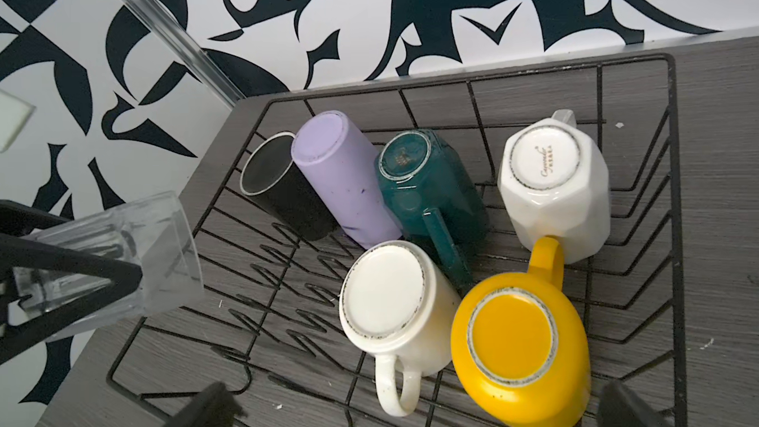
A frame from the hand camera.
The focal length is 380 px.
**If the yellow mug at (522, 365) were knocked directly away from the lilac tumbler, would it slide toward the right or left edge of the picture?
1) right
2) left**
1

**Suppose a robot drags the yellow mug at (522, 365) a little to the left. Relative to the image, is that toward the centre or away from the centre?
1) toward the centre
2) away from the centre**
1

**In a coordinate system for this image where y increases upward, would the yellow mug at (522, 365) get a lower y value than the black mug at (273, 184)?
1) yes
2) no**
1

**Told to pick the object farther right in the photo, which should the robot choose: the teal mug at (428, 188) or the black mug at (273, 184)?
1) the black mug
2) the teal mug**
2

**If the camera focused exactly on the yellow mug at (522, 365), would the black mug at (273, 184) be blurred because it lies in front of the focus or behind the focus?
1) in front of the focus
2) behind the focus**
2

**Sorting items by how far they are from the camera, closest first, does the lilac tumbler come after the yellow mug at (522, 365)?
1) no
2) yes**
2

